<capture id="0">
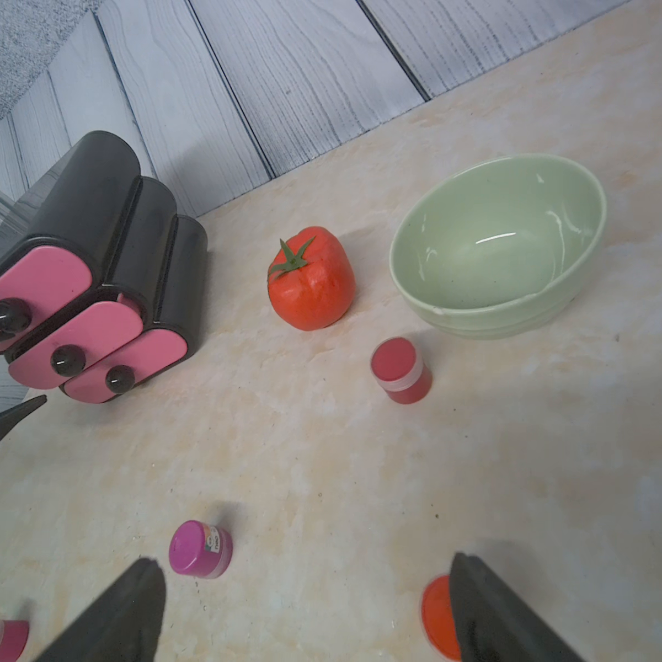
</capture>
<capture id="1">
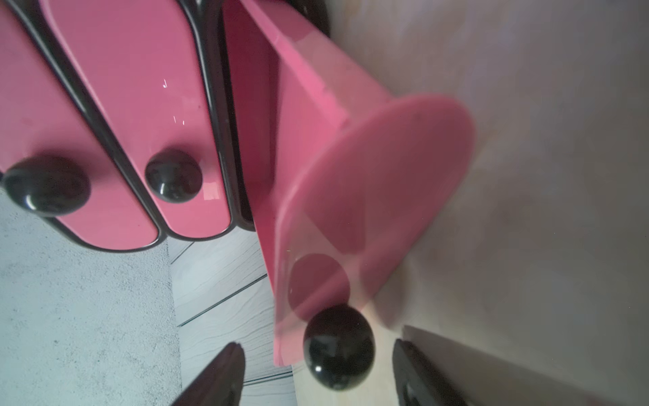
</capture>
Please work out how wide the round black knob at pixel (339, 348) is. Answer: 2.7 centimetres
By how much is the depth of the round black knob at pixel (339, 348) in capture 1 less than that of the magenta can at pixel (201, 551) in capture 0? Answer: 17.0 centimetres
